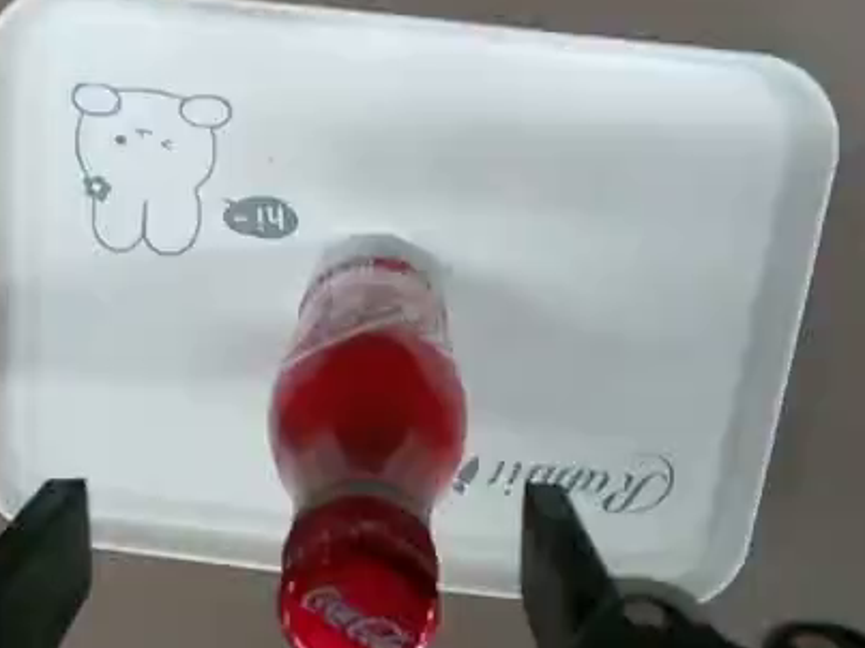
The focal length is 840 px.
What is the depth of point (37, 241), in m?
0.321
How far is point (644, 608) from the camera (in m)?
0.098
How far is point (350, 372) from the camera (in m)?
0.197
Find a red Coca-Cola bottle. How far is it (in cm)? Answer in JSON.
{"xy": [365, 423], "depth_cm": 18.3}
